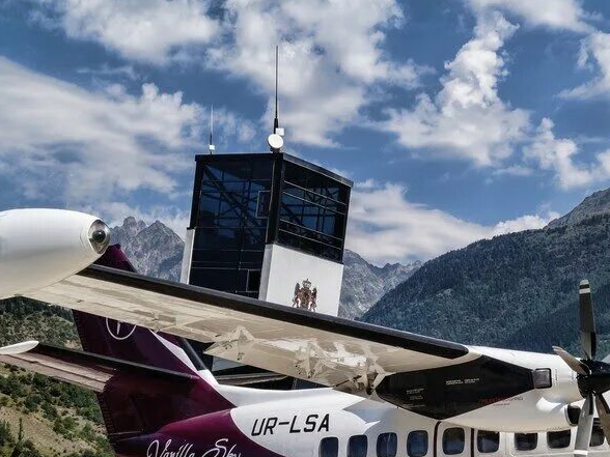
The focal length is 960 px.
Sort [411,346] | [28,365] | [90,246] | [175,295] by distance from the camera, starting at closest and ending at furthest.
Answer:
[90,246]
[175,295]
[411,346]
[28,365]

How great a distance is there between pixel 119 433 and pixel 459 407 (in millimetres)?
8529

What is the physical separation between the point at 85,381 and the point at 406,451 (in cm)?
646

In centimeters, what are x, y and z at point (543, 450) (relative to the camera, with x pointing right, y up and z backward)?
(389, -364, -1531)

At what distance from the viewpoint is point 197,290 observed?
11.5 metres

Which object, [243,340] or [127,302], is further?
[243,340]

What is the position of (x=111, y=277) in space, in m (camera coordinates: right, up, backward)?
(-2.08, -0.53, -10.59)

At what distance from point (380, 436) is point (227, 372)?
22586 millimetres

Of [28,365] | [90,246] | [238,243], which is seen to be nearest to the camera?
[90,246]

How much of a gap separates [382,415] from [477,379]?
289 centimetres

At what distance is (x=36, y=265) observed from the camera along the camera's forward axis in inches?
329

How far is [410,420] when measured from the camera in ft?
54.7

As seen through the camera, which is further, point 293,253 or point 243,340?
point 293,253

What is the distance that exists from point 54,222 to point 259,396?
1175 centimetres

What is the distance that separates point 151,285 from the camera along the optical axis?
1111cm

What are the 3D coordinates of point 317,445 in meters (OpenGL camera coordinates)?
(0.24, -4.05, -17.83)

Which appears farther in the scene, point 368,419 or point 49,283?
point 368,419

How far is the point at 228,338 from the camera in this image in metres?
14.0

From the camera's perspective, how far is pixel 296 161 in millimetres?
49024

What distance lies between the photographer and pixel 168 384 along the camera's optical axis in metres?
20.1

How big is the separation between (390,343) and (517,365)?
2298 mm

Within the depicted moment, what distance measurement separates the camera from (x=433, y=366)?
1503cm
